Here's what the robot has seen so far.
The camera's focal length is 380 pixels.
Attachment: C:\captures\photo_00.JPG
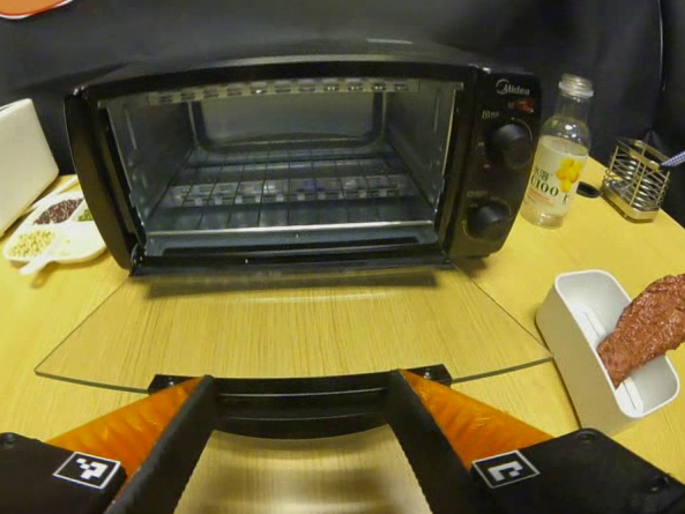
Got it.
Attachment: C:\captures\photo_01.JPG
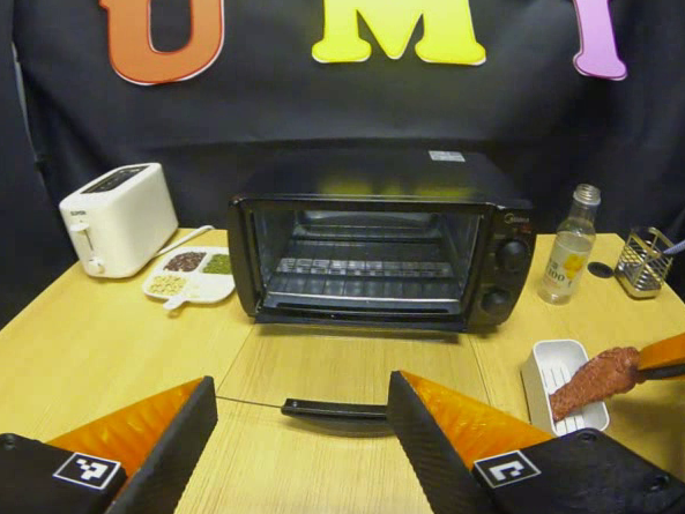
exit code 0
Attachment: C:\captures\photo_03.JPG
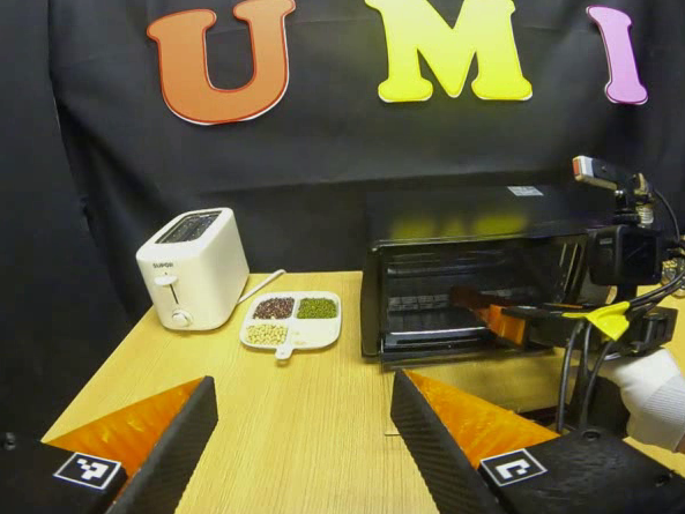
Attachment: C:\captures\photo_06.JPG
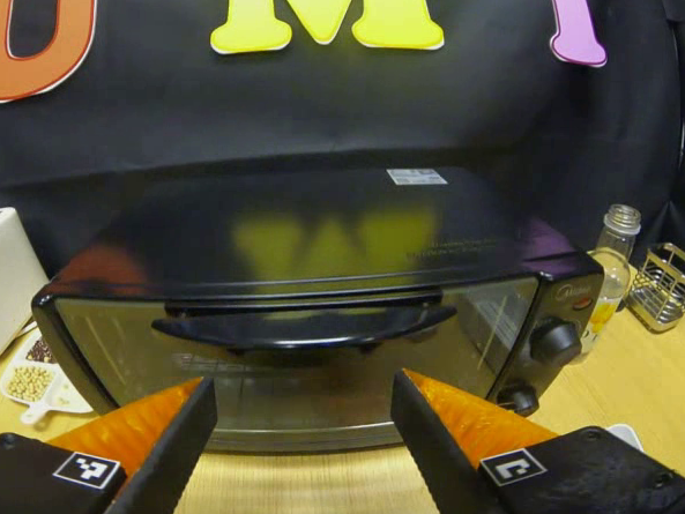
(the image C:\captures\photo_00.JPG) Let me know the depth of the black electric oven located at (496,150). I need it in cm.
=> 22.9 cm
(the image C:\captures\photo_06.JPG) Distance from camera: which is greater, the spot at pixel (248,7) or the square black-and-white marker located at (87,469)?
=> the spot at pixel (248,7)
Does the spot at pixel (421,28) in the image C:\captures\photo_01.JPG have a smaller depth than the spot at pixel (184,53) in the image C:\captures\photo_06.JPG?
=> no
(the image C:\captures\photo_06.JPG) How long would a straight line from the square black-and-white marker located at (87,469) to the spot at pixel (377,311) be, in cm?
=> 13.0 cm
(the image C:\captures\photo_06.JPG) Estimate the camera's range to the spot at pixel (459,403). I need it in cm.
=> 12.0 cm
